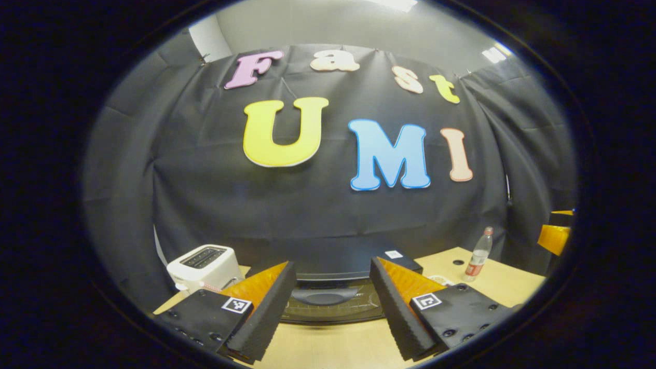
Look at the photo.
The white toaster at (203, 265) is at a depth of 25.3 centimetres.
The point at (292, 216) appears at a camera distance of 56.7 centimetres.
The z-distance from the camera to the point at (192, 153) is 53.8 centimetres.
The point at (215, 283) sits 25.3 centimetres from the camera.
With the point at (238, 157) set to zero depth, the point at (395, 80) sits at 12.0 centimetres.
